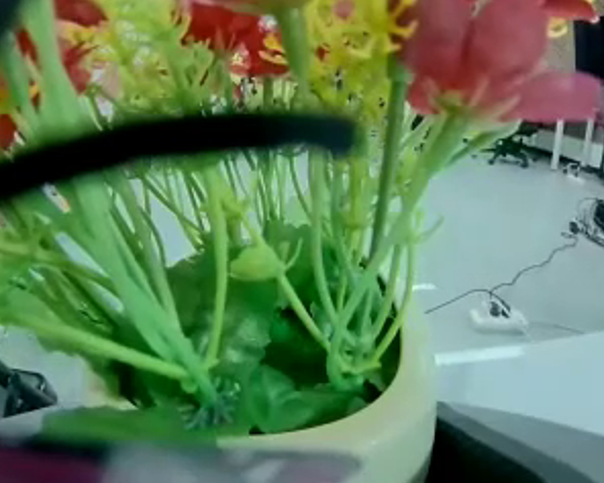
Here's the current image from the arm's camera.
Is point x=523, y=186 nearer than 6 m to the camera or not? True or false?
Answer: true
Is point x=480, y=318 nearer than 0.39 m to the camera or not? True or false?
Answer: false
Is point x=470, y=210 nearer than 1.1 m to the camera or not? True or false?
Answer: false
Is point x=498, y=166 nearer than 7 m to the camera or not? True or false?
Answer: true
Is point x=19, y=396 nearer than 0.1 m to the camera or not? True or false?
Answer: false
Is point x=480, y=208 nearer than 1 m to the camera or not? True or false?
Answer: false
